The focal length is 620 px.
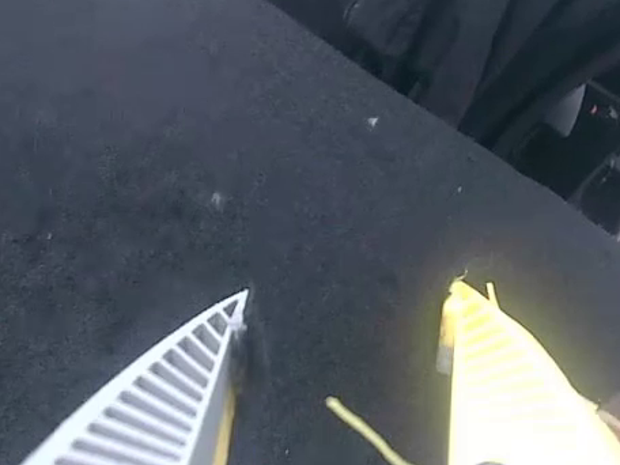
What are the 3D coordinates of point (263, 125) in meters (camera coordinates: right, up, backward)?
(-0.029, 0.067, -0.384)

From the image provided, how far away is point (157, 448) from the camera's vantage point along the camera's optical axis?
8.7 cm

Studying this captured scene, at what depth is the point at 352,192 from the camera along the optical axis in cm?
37.4

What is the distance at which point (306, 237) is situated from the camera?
33.3 cm

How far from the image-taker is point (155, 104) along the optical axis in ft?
1.177

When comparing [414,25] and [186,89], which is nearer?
[186,89]

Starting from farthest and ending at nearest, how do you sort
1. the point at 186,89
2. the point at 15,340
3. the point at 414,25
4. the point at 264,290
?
the point at 414,25 → the point at 186,89 → the point at 264,290 → the point at 15,340

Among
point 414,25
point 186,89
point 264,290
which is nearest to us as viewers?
point 264,290

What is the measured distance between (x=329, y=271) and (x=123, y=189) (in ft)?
0.366

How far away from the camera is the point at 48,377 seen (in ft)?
0.768

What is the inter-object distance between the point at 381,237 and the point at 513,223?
11.5cm

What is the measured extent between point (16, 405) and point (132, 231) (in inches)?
3.68

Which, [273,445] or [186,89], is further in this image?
[186,89]

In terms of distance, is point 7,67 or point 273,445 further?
point 7,67

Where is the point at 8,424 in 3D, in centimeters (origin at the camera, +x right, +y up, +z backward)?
(-10.3, -6.6, -21.9)

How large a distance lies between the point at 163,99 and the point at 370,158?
136mm

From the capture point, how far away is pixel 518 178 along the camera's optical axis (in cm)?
46.0

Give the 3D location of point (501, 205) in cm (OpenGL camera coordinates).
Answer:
(13.2, 1.8, -42.7)

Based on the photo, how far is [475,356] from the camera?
105mm

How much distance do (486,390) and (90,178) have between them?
0.827ft

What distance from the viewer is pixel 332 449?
0.849 feet

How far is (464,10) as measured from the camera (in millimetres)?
534

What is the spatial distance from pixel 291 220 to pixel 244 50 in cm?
16.0
